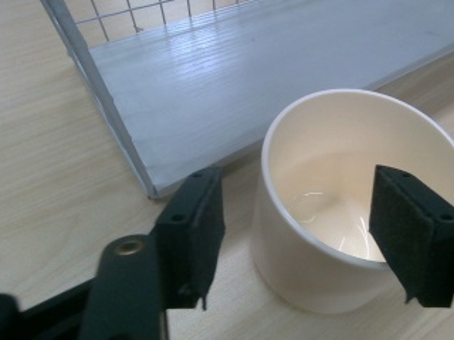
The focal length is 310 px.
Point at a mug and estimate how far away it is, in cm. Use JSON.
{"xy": [301, 276], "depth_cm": 12.8}
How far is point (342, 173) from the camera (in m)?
0.191
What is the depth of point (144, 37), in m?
0.264
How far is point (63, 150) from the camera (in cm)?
21.4
